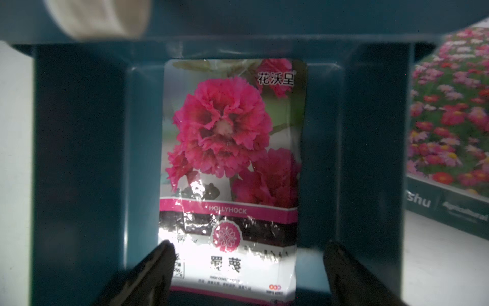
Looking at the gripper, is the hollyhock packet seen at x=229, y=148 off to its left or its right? left
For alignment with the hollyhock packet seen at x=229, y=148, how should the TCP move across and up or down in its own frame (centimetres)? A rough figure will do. 1 centimetre to the left, then 3 centimetres up
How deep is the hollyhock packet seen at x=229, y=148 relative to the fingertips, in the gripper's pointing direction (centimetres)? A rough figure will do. approx. 6 centimetres
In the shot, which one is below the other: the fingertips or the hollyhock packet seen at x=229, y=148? the fingertips
